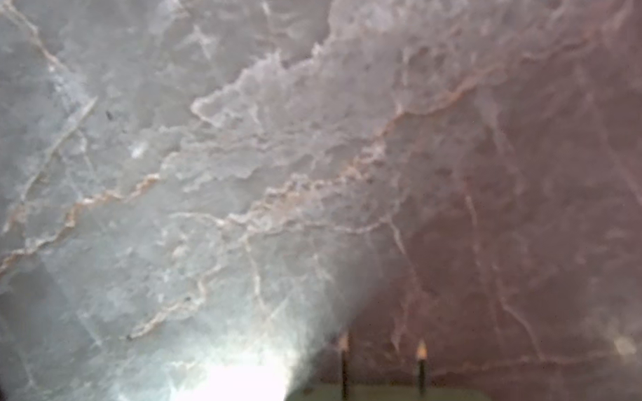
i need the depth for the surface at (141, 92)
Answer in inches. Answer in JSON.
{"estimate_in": 3.9}
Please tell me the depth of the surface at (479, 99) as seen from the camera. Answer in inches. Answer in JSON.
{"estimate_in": 3.3}
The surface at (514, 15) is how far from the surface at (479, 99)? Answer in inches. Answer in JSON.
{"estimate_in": 0.6}
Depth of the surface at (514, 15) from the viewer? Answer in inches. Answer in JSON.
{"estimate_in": 3.1}
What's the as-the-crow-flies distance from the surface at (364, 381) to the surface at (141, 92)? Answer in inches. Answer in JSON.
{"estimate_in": 2.8}
